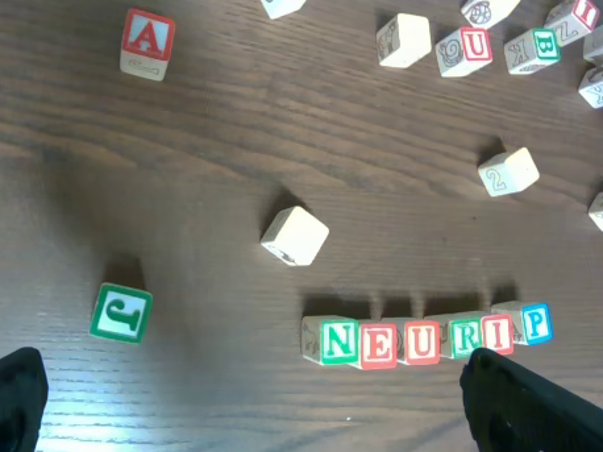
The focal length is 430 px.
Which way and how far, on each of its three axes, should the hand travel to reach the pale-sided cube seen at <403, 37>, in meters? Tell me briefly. Looks like 0.120 m right, 0.055 m up and 0.293 m forward.
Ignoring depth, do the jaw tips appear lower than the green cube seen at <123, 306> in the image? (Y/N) Y.
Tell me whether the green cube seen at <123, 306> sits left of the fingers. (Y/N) Y.
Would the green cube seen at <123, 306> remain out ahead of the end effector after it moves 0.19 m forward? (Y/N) N.
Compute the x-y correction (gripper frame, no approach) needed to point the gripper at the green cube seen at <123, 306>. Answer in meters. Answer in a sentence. In the end effector's frame, pointing the fingers straight at the green cube seen at <123, 306> calls for a shift of 0.073 m left and 0.081 m down.
